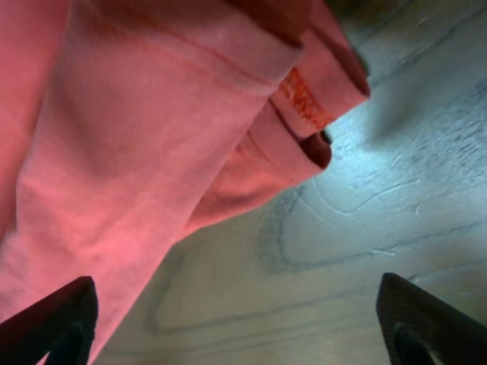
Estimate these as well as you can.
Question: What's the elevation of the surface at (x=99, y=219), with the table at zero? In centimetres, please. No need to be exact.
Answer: about 3 cm

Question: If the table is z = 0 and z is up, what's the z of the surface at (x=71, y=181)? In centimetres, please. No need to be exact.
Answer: about 3 cm

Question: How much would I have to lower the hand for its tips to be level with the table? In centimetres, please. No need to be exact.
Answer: about 5 cm

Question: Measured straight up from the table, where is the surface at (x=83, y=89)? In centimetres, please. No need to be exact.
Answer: about 2 cm

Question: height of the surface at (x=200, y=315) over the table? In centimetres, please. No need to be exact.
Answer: about 0 cm

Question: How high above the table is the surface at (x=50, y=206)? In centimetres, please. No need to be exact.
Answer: about 3 cm

